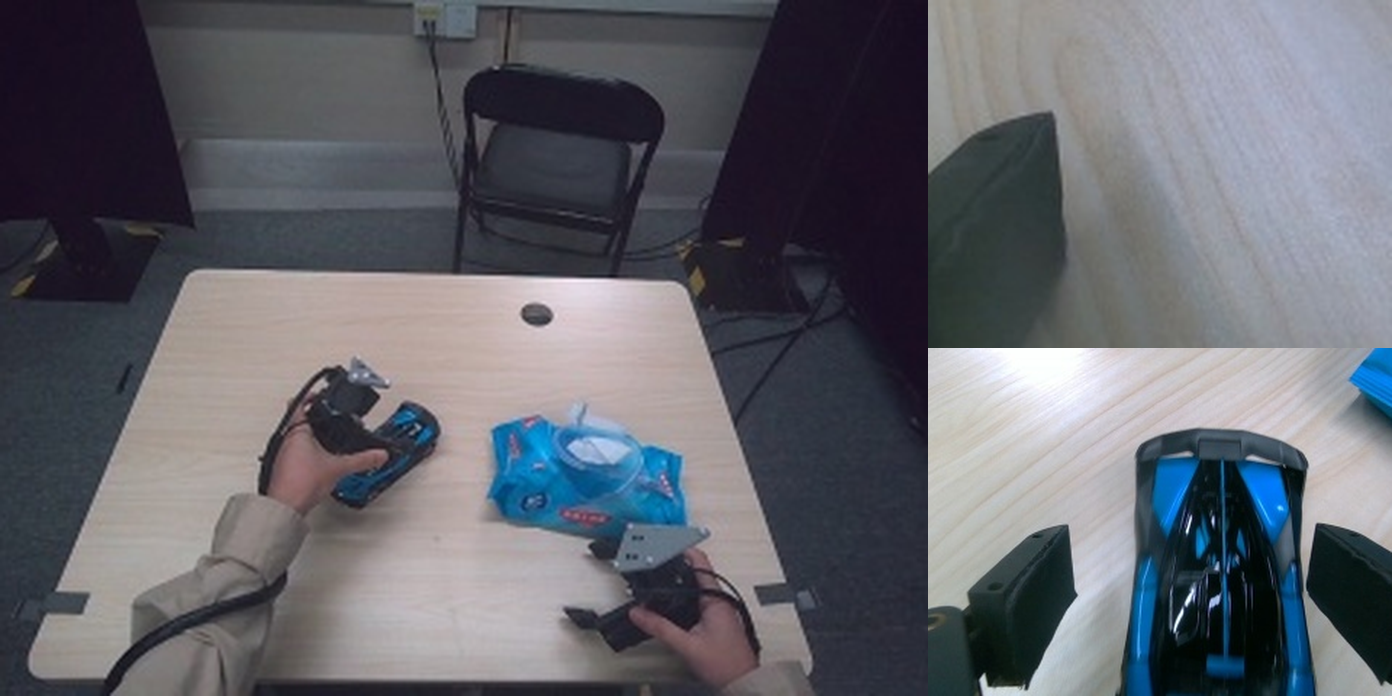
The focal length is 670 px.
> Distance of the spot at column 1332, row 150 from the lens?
10.8 cm.
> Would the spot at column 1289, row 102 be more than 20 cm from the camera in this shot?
No.
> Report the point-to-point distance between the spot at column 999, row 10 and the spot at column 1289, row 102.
5.8 cm.
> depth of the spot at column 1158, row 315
10.2 cm.
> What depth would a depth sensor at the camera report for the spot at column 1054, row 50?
12.4 cm.
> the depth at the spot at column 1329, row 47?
11.6 cm.
